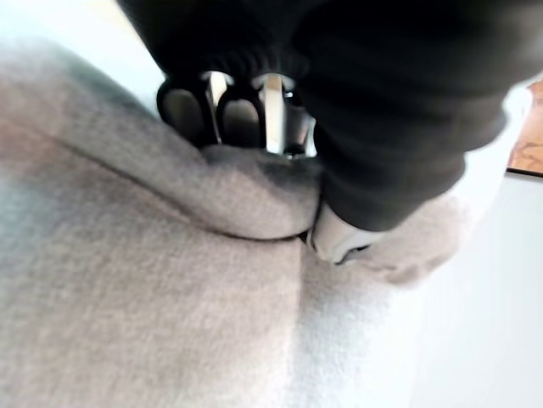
sensor-to-pixel (390,207) distance ... 0.089m
3D distance between pixel (230,348) and pixel (74,89) ... 0.121m
closer: pixel (228,59) or pixel (109,247) ... Pixel (228,59)
3D distance between pixel (350,301) and pixel (182,378) ... 0.077m
pixel (228,59) / pixel (390,207) distance ... 0.072m
